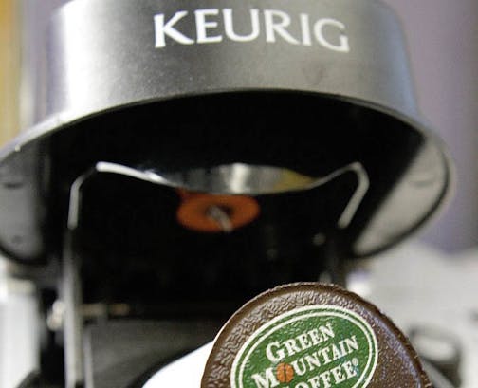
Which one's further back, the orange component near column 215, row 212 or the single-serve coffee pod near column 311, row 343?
The orange component is the farther one.
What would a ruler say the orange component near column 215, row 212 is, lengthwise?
Probably 2.5 cm.
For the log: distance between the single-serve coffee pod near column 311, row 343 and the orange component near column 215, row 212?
Looks like 9.0 cm.
